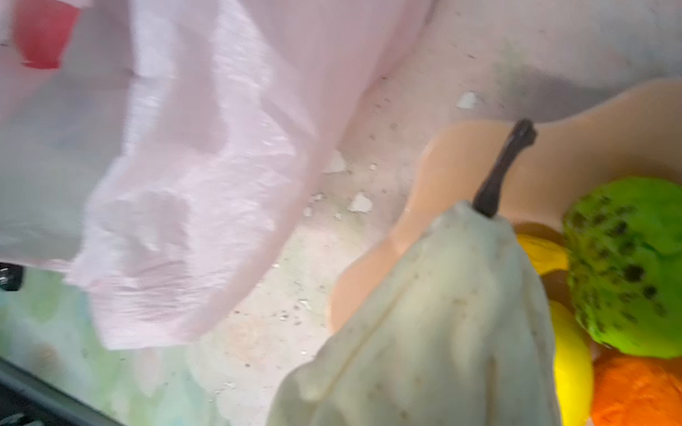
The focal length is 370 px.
Measured from the camera, the closer of the point at (18, 418) and the point at (458, 222) is the point at (458, 222).
When the point at (446, 331) and the point at (191, 84) are compared by distance to the camera, the closer is the point at (446, 331).
Seen from the camera, the point at (153, 258) lies further off than the point at (247, 28) by about 35 mm.
